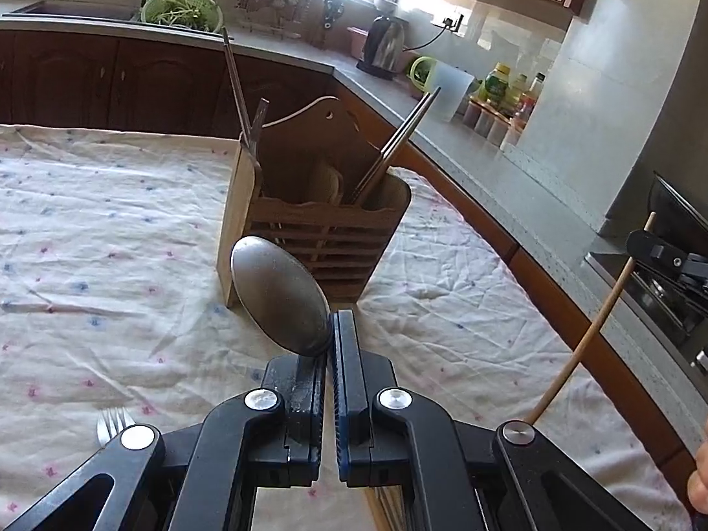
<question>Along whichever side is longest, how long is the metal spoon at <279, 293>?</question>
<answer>1.5 inches</answer>
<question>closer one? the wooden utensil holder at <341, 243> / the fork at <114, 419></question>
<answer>the fork</answer>
